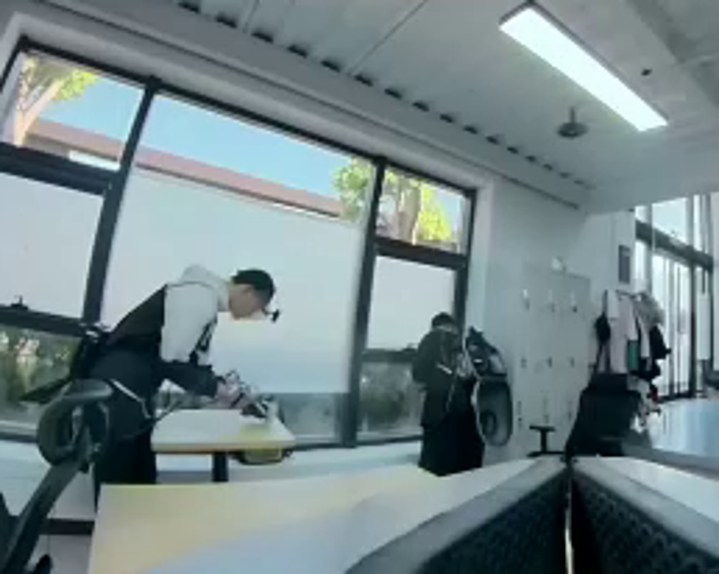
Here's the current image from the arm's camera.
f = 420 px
Input: Does the point at x=299, y=118 appear closer to the camera than the point at x=427, y=305 in this picture?
Output: yep
Input: How far does the point at x=388, y=51 lie from the point of view of this shot? Reply in plain English.
Output: The z-distance from the camera to the point at x=388, y=51 is 2.53 meters.
Input: need distance the point at x=299, y=118 to the point at x=427, y=305
Reply in plain English.
Output: The distance separating the point at x=299, y=118 and the point at x=427, y=305 is roughly 1.78 meters.
Input: Work out how far the point at x=491, y=327 is from the camera's viewpoint. Reply in plain English.
Output: The distance between the lens and the point at x=491, y=327 is 3.40 meters.
Input: How far is the point at x=430, y=305 from where the picture was taken? Reply in plain English.
Output: The distance from the camera to the point at x=430, y=305 is 3.64 meters.
Input: Does the camera see the point at x=210, y=149 from a shorter distance than the point at x=622, y=355?
Output: yep
Input: how far the point at x=491, y=327 from the point at x=388, y=51
Reply in plain English.
Output: The point at x=491, y=327 and the point at x=388, y=51 sit about 2.24 meters from each other.
